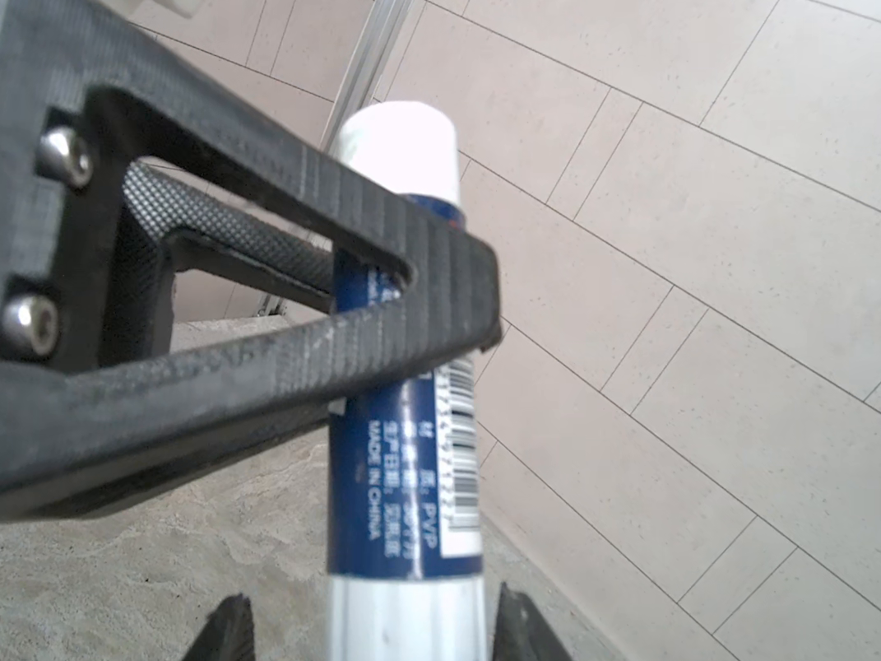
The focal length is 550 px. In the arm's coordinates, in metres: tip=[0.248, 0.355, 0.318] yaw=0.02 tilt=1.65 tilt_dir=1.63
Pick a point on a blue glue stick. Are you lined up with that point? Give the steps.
Blue glue stick: at (406, 488)
Spot straight below the gripper: (366, 628)
Offset right in the picture ≈ -0.006 m, after correcting for the viewing angle (in raw pixels, the point is right of the landing spot)
Offset up in the picture ≈ -0.001 m
Picture right, in the arm's axes = (cos(yaw), sin(yaw)) = (cos(0.02), sin(0.02)) = (1.000, 0.020)
Picture up, in the arm's axes = (-sin(yaw), cos(yaw)) = (-0.020, 1.000)
Move = offset right * picture right + offset up * picture up = -0.006 * (1.000, 0.020) + (-0.001) * (-0.020, 1.000) = (-0.006, -0.001) m
Target = tip + move = (0.248, 0.355) + (-0.006, -0.001) = (0.242, 0.354) m
Length of the move = sqrt((-0.006)^2 + (-0.001)^2) = 0.006 m
Lined up (within 0.02 m)? 0.006 < 0.02, so yes
